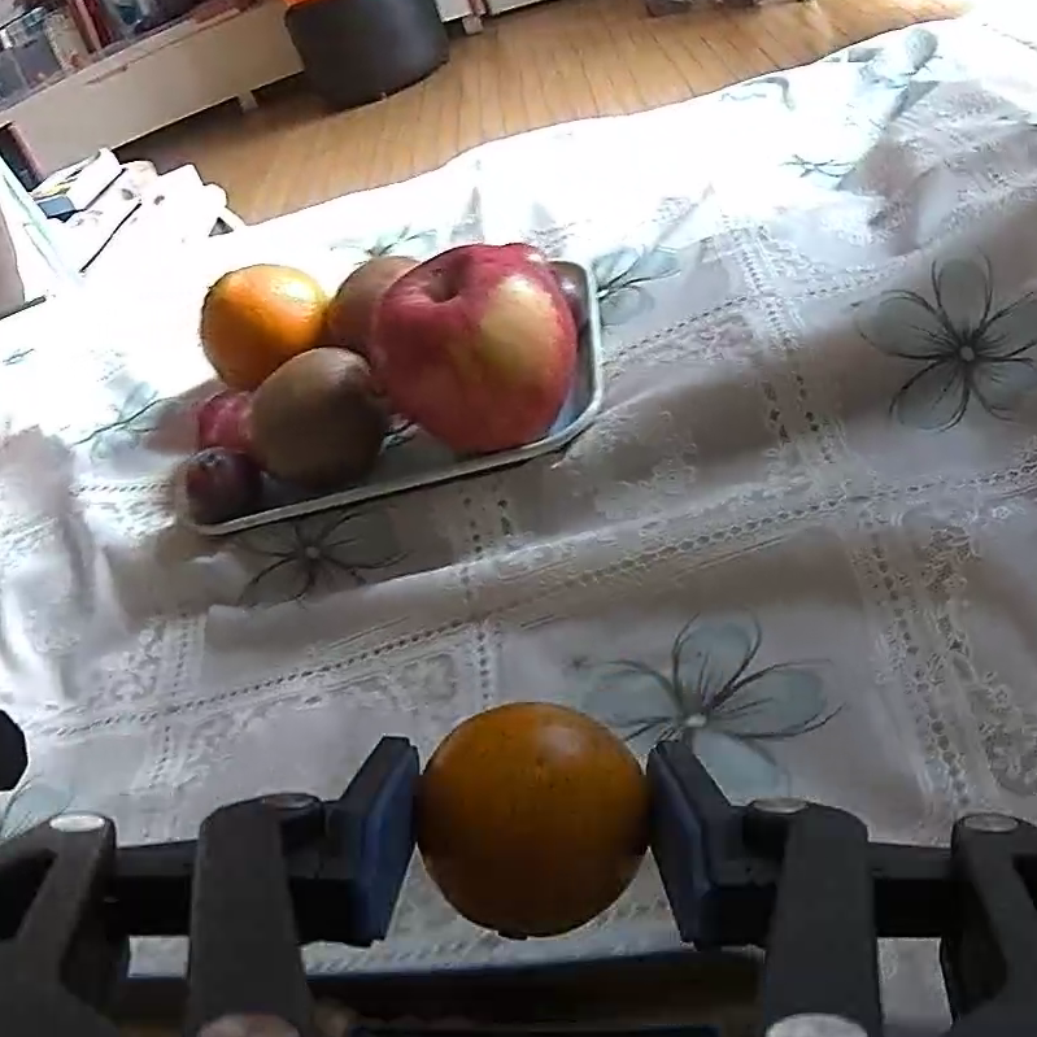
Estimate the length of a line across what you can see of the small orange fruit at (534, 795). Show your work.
Real span ~ 3.3 cm
Endpoints: (534, 702), (534, 937)
Span in the image = 937 - 702 = 235 px
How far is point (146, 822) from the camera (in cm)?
32.5
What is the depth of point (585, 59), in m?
2.112
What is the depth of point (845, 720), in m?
0.260
